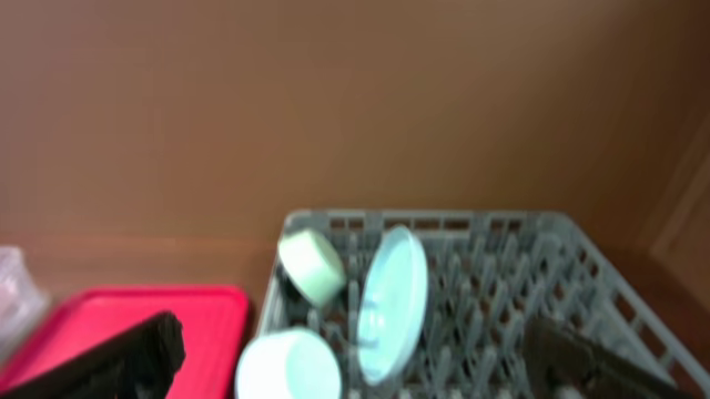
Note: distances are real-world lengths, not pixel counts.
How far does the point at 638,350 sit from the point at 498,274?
0.674 ft

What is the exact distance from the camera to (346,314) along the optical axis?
0.553m

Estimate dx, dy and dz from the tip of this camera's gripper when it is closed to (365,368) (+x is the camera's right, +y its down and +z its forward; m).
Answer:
(0.018, 0.178, 0.354)

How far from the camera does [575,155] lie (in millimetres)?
602

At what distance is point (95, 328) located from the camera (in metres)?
0.539

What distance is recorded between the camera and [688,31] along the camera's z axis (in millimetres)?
499

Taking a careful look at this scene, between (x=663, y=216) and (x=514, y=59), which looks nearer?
(x=514, y=59)

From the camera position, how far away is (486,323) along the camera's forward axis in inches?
21.06

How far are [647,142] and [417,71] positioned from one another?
40.2 cm

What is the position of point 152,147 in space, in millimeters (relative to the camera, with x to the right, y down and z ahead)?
(-344, -88, 619)

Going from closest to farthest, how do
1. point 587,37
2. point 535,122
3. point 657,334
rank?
1. point 657,334
2. point 587,37
3. point 535,122

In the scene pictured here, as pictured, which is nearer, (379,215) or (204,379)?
(204,379)

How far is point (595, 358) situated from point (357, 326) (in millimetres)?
452

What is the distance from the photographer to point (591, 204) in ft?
2.136

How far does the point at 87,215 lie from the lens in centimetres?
70.3

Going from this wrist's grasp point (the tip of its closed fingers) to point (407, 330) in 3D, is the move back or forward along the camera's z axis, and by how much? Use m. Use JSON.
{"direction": "forward", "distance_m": 0.261}

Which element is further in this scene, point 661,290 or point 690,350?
point 661,290

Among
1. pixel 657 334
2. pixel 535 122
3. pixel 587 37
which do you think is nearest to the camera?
pixel 657 334

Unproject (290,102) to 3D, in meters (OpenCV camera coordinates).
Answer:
(-0.097, -0.152, 0.569)

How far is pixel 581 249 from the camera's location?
0.586m

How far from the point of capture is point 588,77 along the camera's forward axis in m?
0.534

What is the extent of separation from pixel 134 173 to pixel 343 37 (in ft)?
1.458

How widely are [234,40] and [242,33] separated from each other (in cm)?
1.6

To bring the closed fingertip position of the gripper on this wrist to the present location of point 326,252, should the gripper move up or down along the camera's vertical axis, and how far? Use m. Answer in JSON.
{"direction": "down", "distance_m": 0.043}

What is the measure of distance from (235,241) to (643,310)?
0.662 metres

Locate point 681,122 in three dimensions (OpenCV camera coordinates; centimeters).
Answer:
(52.5, -12.1, 56.6)

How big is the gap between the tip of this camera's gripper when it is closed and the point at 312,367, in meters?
0.328
